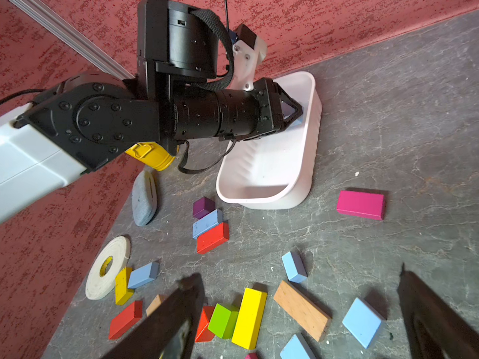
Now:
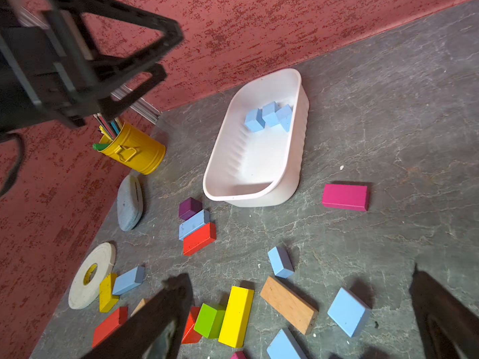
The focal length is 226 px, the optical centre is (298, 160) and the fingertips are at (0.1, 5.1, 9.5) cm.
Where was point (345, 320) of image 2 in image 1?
[360, 330]
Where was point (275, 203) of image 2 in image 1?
[288, 207]
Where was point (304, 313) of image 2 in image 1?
[318, 320]
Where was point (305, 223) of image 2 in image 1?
[319, 229]
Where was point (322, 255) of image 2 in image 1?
[336, 262]
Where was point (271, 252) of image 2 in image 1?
[285, 256]
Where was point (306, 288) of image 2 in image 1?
[319, 294]
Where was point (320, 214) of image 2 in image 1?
[334, 220]
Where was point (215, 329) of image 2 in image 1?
[229, 329]
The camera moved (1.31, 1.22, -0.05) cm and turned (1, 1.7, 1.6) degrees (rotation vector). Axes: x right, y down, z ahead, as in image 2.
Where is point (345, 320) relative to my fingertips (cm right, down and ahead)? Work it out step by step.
Match in image 1: (360, 330)
Lens distortion: small
Without the rotation = (360, 330) rotated by (-1, -1.7, -1.6) degrees = (358, 333)
Shift in x = 358 - 345 = 13 px
Pixels from centre = 358 - 298 = 60 px
Depth = (focal length × move right - pixels from centre × move ahead) / shift = (226 × 1.31 - 60 × (-0.05)) / 13 = (296.06 - (-3)) / 13 = 299.06 / 13 = 23.0 cm
Right of the camera ≈ 4.9 cm
Down from the camera ≈ 15.3 cm
Offset = (right, down, depth) - fingertips = (4.9, 15.3, 23.0) - (0.1, 5.1, 9.5) = (4.8, 10.2, 13.5) cm
Between the fingers? no
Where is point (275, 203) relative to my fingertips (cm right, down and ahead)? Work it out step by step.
Match in image 1: (288, 207)
Lens distortion: small
Without the rotation = (288, 207) rotated by (-1, -1.7, -1.6) degrees = (283, 212)
Shift in y = 212 - 203 = 9 px, too small to triangulate
Depth by eye ≈ 35.4 cm
Right of the camera ≈ -3.6 cm
Down from the camera ≈ 6.4 cm
Offset = (right, down, depth) - fingertips = (-3.6, 6.4, 35.4) - (0.1, 5.1, 9.5) = (-3.7, 1.3, 25.9) cm
Between the fingers? no
